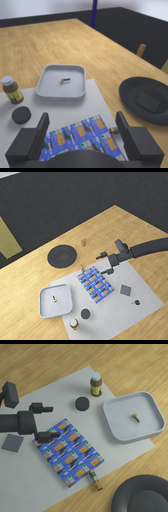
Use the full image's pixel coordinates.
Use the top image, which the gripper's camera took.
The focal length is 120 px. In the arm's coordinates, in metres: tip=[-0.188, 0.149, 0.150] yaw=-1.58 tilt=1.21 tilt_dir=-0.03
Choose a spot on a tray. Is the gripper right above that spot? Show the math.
Tray: at (64, 88)
Spot straight below the gripper: (78, 157)
Offset right in the image ≈ -0.053 m
Offset up in the image ≈ 0.230 m
Image right, in the arm's axes = (cos(yaw), sin(yaw)) = (cos(-1.58), sin(-1.58)) = (-0.009, -1.000)
Image up, in the arm's axes = (-sin(yaw), cos(yaw)) = (1.000, -0.009)
Move = offset right × image right + offset up × image up = -0.053 × (-0.009, -1.000) + 0.230 × (1.000, -0.009) = (0.230, 0.051) m
Target = tip + move = (-0.188, 0.149) + (0.230, 0.051) = (0.042, 0.200) m
Length of the move = √(0.230² + 0.051²) = 0.236 m
Lined up (within 0.02 m)? 0.236 ≥ 0.02, so no
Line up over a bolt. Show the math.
Bolt: at (64, 79)
Spot straight below the gripper: (78, 157)
Offset right in the image ≈ -0.054 m
Offset up in the image ≈ 0.268 m
Image right, in the arm's axes = (cos(yaw), sin(yaw)) = (cos(-1.58), sin(-1.58)) = (-0.009, -1.000)
Image up, in the arm's axes = (-sin(yaw), cos(yaw)) = (1.000, -0.009)
Move = offset right × image right + offset up × image up = -0.054 × (-0.009, -1.000) + 0.268 × (1.000, -0.009) = (0.268, 0.052) m
Target = tip + move = (-0.188, 0.149) + (0.268, 0.052) = (0.080, 0.201) m
Length of the move = √(0.268² + 0.052²) = 0.273 m
Lined up before moving (within 0.02 m)? 0.273 ≥ 0.02, so no
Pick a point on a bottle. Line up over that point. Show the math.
Bottle: at (12, 90)
Spot straight below the gripper: (78, 157)
Offset right in the image ≈ -0.199 m
Offset up in the image ≈ 0.159 m
Image right, in the arm's axes = (cos(yaw), sin(yaw)) = (cos(-1.58), sin(-1.58)) = (-0.009, -1.000)
Image up, in the arm's axes = (-sin(yaw), cos(yaw)) = (1.000, -0.009)
Move = offset right × image right + offset up × image up = -0.199 × (-0.009, -1.000) + 0.159 × (1.000, -0.009) = (0.161, 0.198) m
Target = tip + move = (-0.188, 0.149) + (0.161, 0.198) = (-0.027, 0.347) m
Length of the move = √(0.161² + 0.198²) = 0.255 m
Lined up before moving (within 0.02 m)? 0.255 ≥ 0.02, so no
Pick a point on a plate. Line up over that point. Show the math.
Plate: at (158, 90)
Spot straight below the gripper: (78, 157)
Offset right in the image ≈ 0.307 m
Offset up in the image ≈ 0.229 m
Image right, in the arm's axes = (cos(yaw), sin(yaw)) = (cos(-1.58), sin(-1.58)) = (-0.009, -1.000)
Image up, in the arm's axes = (-sin(yaw), cos(yaw)) = (1.000, -0.009)
Move = offset right × image right + offset up × image up = 0.307 × (-0.009, -1.000) + 0.229 × (1.000, -0.009) = (0.226, -0.309) m
Target = tip + move = (-0.188, 0.149) + (0.226, -0.309) = (0.038, -0.160) m
Length of the move = √(0.226² + (-0.309)²) = 0.383 m
Lined up before moving (within 0.02 m)? 0.383 ≥ 0.02, so no
